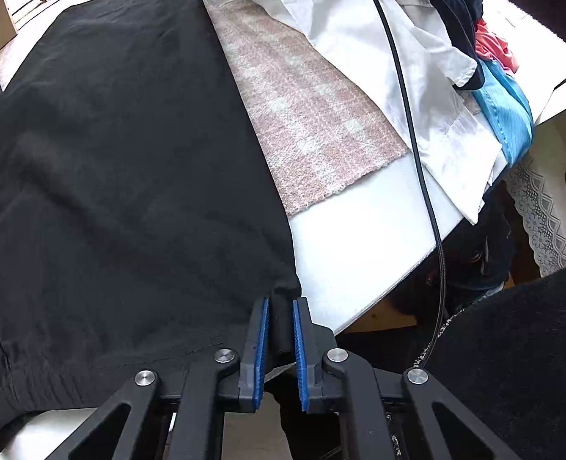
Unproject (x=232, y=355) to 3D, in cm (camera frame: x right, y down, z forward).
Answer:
(-1.6, 3.8, 7.2)

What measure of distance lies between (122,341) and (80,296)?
0.035 metres

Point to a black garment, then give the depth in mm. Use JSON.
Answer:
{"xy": [116, 169], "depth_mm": 126}

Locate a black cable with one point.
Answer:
(409,118)

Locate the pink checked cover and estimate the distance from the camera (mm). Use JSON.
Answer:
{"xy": [307, 110], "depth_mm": 156}

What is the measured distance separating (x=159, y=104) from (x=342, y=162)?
0.399 feet

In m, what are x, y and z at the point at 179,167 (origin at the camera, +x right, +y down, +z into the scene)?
(-0.056, -0.034, 0.132)

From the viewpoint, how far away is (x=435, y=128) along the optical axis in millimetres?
164

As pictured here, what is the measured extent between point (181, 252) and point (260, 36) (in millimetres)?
179

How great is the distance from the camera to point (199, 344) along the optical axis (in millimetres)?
112

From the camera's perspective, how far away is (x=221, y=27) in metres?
0.168

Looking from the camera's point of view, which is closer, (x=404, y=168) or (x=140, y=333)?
(x=140, y=333)

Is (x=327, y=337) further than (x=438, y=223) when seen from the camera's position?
No

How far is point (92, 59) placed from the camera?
0.145 meters

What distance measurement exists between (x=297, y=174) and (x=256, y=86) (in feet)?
0.233

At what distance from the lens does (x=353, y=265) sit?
0.456ft

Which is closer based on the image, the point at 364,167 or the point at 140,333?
the point at 140,333

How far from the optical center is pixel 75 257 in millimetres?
112

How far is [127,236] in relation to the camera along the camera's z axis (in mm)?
118

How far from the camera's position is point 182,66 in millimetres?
148
